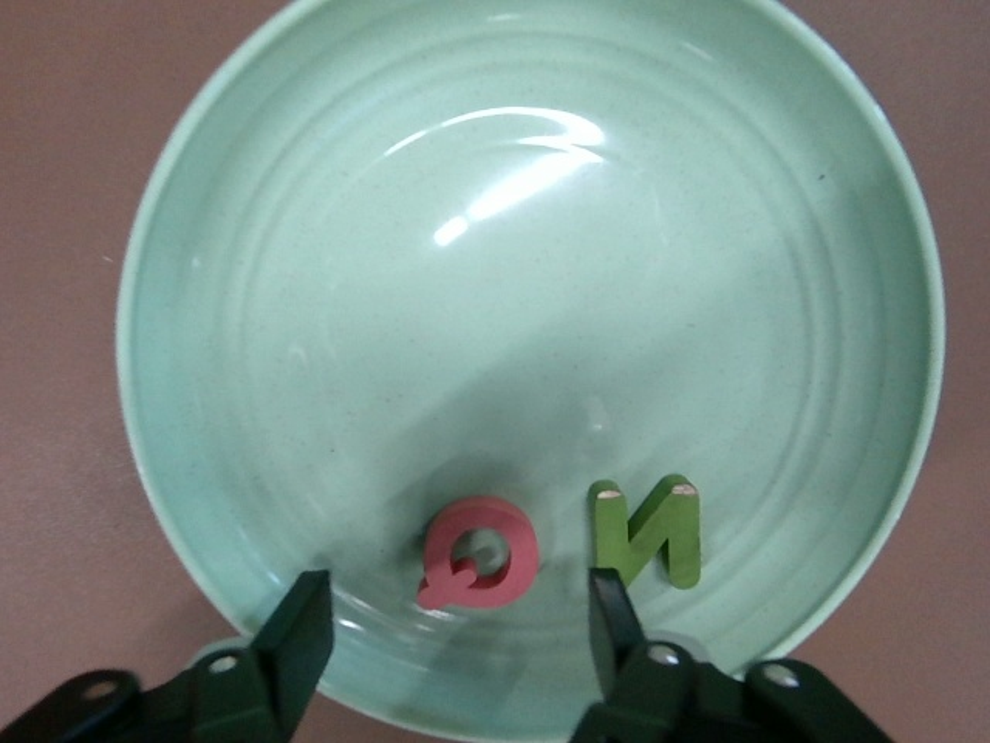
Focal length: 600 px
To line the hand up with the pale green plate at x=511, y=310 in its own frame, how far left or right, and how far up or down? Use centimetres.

You'd move 1.4 cm right and 7.7 cm up.

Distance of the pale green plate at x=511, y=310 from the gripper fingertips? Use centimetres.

Looks like 7.8 cm.

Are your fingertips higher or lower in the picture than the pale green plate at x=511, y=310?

The fingertips are lower in the picture.

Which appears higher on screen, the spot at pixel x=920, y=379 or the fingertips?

The spot at pixel x=920, y=379 is higher in the image.

